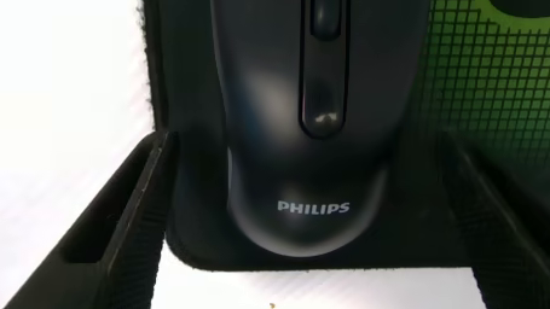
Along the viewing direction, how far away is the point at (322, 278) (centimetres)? 16.3 centimetres
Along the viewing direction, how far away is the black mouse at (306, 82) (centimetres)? 9.5 centimetres
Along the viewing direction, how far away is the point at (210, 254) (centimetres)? 15.7 centimetres
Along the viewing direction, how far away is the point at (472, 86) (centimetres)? 13.4 centimetres
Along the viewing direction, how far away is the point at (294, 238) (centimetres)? 11.4 centimetres
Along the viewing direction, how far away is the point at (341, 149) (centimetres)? 10.2 centimetres
